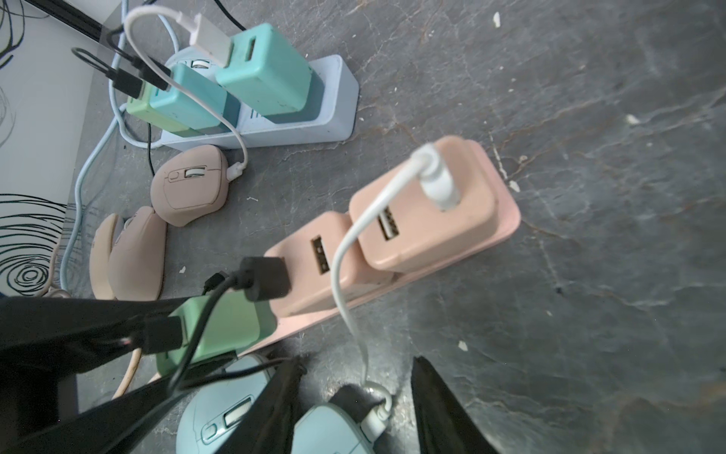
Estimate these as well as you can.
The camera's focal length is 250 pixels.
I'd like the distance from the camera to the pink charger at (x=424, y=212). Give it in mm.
Around 71 mm
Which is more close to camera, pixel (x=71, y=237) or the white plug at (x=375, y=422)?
The white plug at (x=375, y=422)
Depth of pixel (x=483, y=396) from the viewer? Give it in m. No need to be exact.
Around 0.12 m
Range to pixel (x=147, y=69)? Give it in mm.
Around 157 mm
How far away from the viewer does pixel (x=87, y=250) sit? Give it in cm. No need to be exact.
Around 41 cm
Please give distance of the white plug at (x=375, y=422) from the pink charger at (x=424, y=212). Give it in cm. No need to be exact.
Around 13 cm
